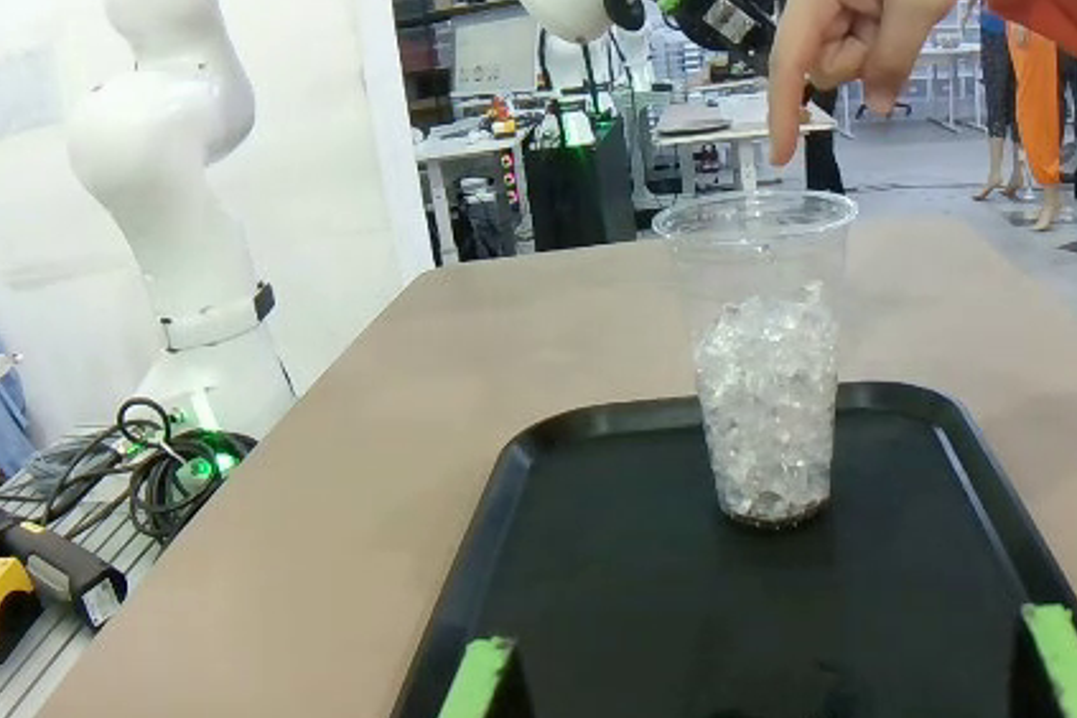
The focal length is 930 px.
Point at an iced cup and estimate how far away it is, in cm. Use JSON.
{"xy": [757, 255], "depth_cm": 38.0}
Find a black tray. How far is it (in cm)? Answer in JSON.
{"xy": [665, 625], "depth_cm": 36.0}
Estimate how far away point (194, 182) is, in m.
0.74
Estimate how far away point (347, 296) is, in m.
1.94
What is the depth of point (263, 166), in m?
1.83
